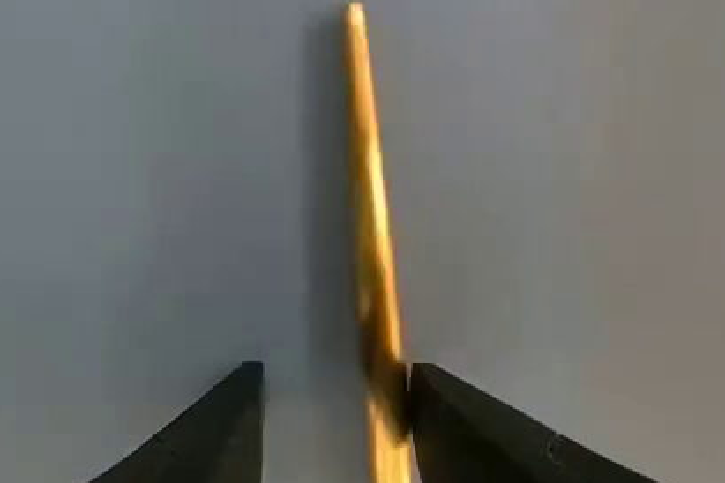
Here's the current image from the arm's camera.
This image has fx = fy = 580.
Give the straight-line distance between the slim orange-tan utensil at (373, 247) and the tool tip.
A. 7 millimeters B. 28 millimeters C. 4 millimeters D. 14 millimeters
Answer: B. 28 millimeters
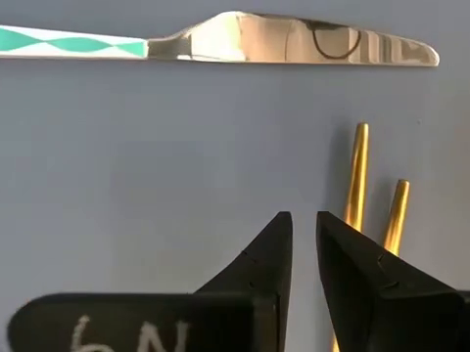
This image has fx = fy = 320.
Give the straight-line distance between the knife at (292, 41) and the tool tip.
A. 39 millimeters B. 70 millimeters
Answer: B. 70 millimeters
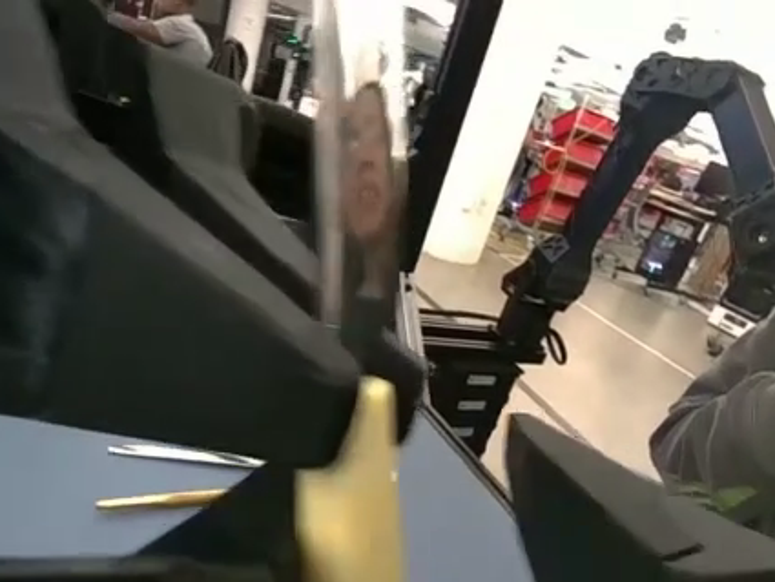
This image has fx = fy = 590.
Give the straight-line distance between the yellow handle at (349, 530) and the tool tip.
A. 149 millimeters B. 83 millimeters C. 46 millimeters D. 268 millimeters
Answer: C. 46 millimeters
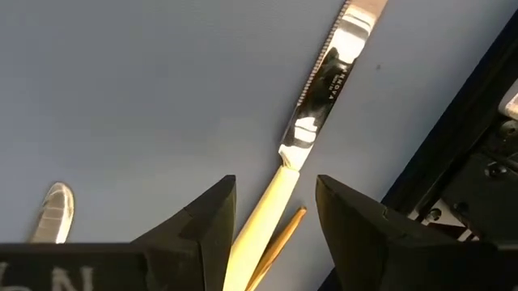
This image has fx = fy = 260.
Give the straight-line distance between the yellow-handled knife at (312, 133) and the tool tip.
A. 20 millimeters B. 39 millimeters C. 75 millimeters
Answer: B. 39 millimeters
